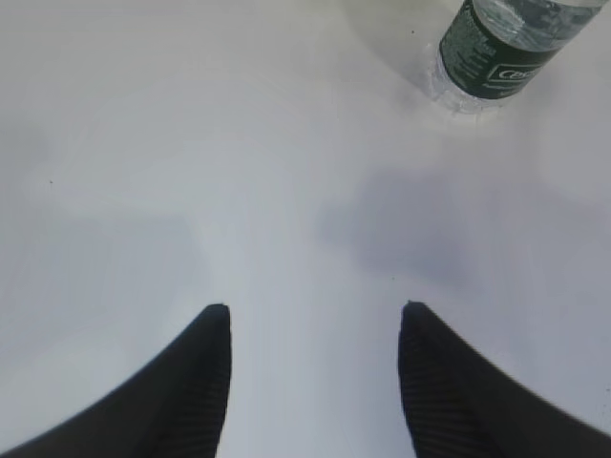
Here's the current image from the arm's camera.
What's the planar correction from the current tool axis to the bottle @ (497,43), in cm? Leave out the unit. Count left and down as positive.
-9.7, -6.7
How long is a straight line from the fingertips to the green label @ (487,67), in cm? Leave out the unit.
20.9
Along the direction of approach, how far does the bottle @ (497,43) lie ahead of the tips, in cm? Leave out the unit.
16.2
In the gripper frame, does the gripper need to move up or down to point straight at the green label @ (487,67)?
up
